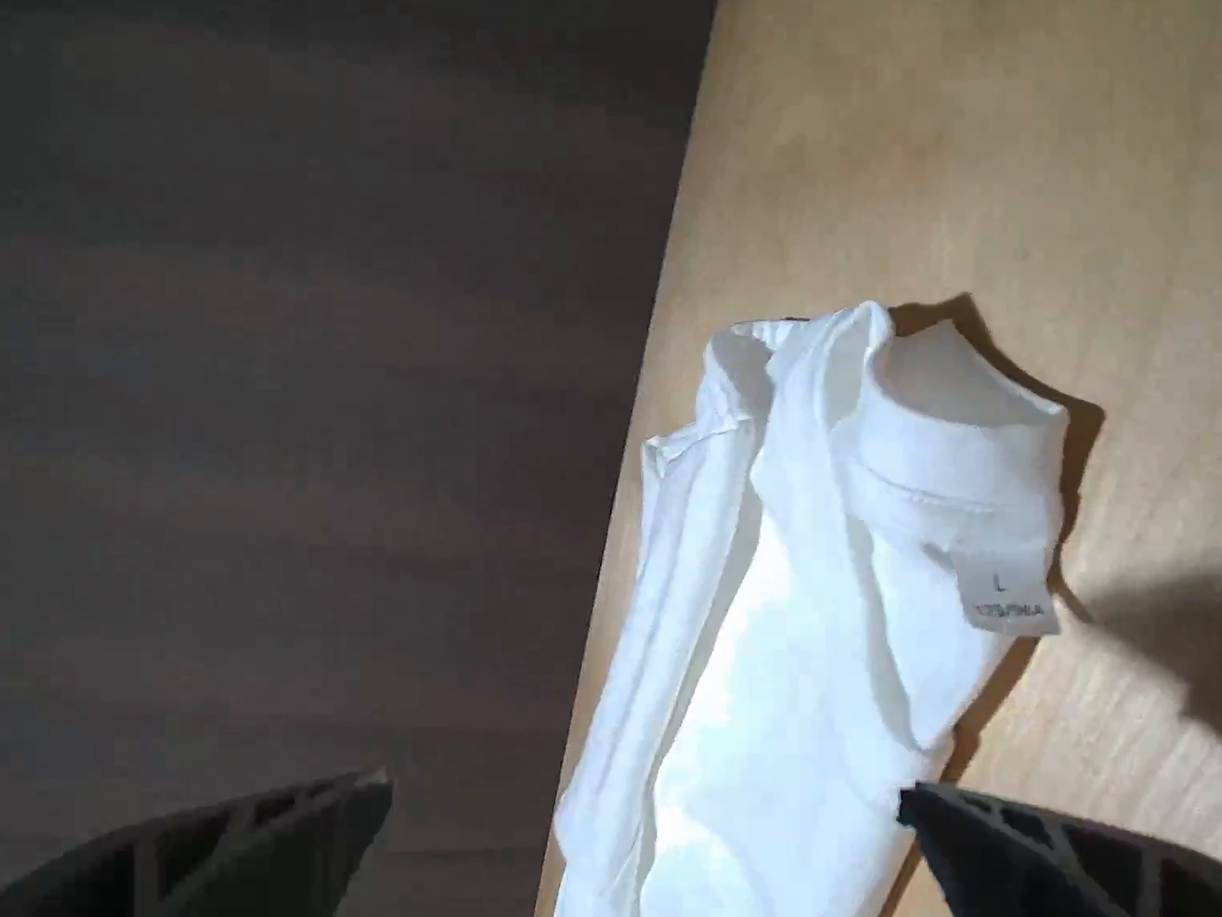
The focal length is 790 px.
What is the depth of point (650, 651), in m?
0.32
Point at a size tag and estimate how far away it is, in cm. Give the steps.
Pixel: (998, 597)
Edge pixels: (960, 595), (1051, 595)
Span in the image = 1051 - 960 = 91 px
True span ≈ 2.1 cm
Depth = focal length * true span / span in the image = 790 * 2.1 / 91 = 18.2 cm
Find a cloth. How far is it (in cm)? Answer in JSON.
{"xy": [797, 669], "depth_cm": 26.1}
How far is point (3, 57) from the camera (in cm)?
62.8
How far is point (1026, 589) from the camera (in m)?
0.17
